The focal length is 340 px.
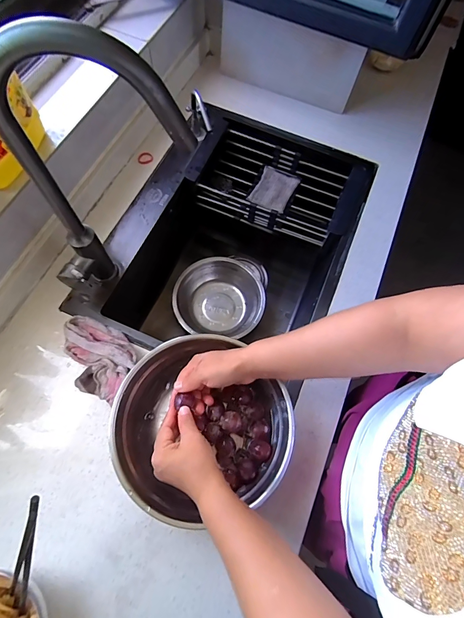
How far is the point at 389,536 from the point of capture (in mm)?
247

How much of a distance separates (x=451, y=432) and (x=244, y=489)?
318mm

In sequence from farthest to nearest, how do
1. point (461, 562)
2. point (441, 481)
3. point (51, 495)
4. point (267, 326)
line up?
point (267, 326) > point (51, 495) > point (441, 481) > point (461, 562)

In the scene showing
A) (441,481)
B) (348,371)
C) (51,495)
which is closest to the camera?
(441,481)

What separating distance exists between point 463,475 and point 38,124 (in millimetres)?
718

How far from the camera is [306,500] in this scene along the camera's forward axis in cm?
50.7

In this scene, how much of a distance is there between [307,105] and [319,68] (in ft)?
0.36

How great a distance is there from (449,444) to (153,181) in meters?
0.71

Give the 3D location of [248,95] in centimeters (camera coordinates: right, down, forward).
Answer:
(4.2, -55.4, 87.3)

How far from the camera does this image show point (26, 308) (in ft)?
1.99

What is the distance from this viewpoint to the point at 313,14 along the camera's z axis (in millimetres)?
617

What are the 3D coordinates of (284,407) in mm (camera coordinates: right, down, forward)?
(79, 147, 500)

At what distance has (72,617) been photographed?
0.45 meters

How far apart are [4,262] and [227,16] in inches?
26.16

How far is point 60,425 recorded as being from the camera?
532mm

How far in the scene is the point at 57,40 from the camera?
26.0cm

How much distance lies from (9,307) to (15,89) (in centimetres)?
34.3

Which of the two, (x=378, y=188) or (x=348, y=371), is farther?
(x=378, y=188)

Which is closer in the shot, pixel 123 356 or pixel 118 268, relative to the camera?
pixel 123 356

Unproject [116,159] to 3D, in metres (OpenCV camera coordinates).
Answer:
(-0.247, -0.322, 0.722)

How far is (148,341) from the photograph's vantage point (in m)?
0.59

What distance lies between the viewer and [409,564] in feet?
0.73

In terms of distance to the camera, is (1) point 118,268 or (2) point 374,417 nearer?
(2) point 374,417
